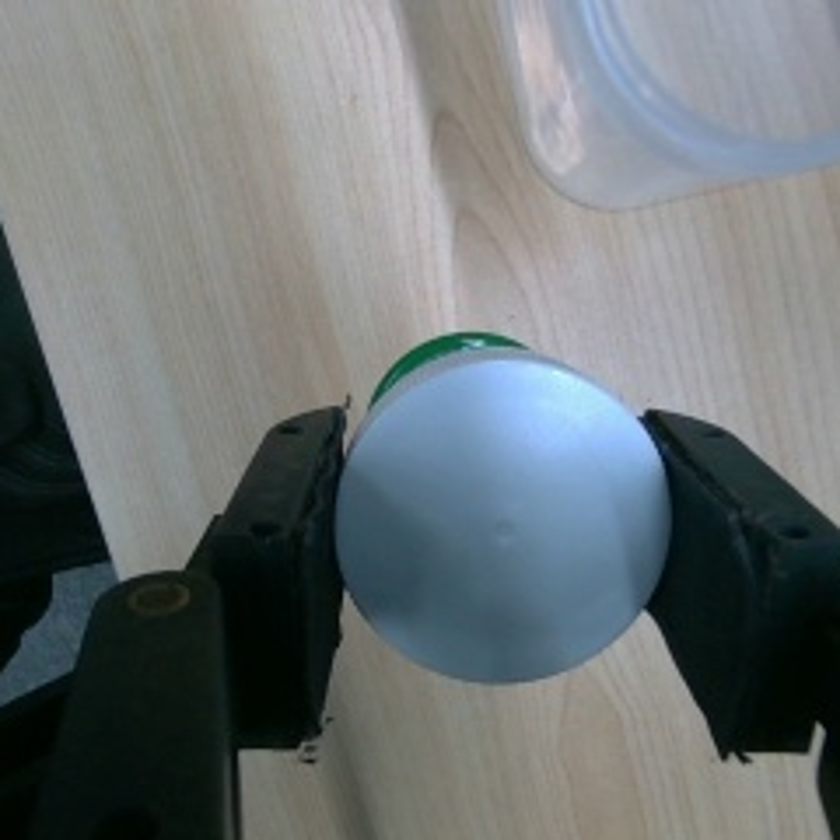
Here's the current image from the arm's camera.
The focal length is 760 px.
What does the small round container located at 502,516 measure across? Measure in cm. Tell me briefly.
3.7 centimetres, roughly.
